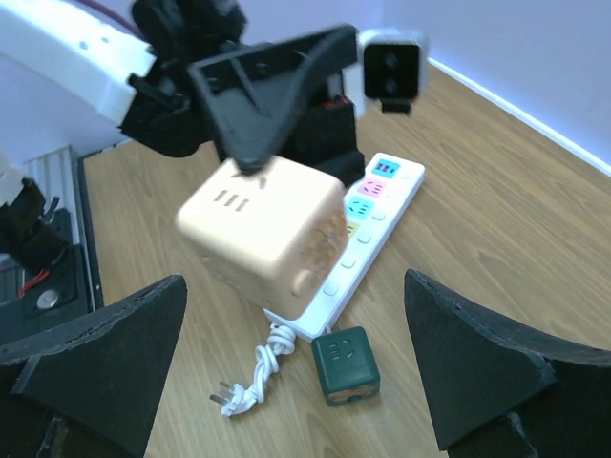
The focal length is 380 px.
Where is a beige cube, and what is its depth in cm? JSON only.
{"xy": [268, 233], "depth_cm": 15.2}
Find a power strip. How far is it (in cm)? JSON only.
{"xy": [376, 200], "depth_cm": 51.5}
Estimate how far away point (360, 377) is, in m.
0.350
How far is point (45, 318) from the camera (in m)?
0.501
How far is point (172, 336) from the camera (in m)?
0.134
